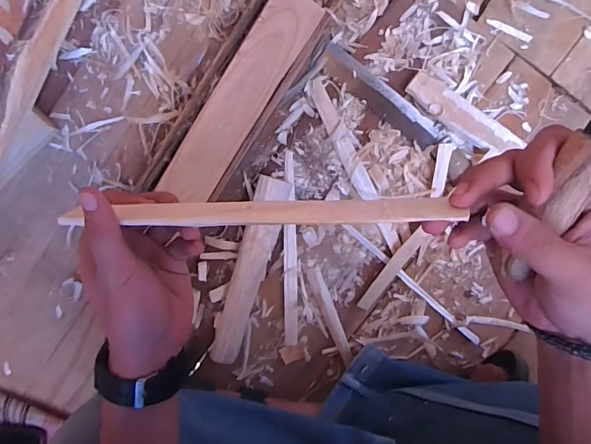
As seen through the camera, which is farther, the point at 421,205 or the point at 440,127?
the point at 440,127

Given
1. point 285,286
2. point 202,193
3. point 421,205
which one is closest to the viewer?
point 421,205

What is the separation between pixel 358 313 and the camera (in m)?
0.58

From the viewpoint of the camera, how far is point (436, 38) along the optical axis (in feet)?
1.72

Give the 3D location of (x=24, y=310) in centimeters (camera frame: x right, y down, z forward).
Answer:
(-37.2, 12.2, 58.0)

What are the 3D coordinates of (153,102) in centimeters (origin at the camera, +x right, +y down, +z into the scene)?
(-18.2, -15.4, 54.3)

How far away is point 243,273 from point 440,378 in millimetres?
280

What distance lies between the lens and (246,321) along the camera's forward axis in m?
0.56

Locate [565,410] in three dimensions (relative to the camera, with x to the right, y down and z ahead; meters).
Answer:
(0.185, 0.129, 0.290)

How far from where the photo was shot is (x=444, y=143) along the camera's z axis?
0.53 meters

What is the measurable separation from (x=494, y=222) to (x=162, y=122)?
45.2 cm

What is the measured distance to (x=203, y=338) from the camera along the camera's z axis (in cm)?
58.0

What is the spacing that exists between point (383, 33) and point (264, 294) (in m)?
0.37

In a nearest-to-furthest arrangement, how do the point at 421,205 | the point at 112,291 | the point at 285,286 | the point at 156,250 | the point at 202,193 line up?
the point at 421,205 → the point at 112,291 → the point at 156,250 → the point at 202,193 → the point at 285,286

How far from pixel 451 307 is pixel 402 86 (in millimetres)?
299

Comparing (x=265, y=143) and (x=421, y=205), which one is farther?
(x=265, y=143)

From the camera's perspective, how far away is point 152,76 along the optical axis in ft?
1.75

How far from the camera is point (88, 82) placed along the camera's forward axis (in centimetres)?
53.8

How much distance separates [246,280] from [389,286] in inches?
7.57

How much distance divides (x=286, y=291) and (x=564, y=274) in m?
0.39

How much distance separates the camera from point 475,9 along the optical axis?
529mm

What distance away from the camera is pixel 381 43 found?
531 mm

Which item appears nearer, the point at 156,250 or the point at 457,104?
the point at 156,250
